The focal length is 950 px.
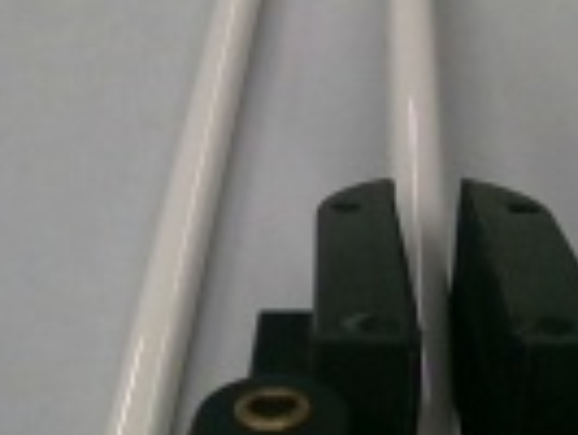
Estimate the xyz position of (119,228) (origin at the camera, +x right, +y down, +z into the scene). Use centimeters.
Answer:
(-2.3, 0.1, 13.3)

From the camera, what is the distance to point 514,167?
0.129 meters

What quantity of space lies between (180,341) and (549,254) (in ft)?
0.192

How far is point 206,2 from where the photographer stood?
0.148 metres

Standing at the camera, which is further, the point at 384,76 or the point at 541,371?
the point at 384,76

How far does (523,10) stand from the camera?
141 mm

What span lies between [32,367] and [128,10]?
5.8cm

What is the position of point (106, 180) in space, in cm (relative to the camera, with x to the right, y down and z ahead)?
(-2.6, -0.5, 13.7)

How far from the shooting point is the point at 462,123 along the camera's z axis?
13.3cm

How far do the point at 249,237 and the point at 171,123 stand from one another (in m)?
0.022

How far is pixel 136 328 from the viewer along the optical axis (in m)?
0.127

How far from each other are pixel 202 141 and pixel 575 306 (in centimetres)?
7.5

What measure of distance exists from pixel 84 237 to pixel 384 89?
4.8 centimetres

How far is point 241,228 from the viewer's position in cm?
13.1

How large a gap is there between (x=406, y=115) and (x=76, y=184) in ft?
0.158

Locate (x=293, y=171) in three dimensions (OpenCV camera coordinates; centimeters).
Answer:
(0.1, -0.7, 13.4)

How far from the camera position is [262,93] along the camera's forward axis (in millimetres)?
140

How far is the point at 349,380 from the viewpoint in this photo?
0.073 m

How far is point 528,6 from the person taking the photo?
141 mm
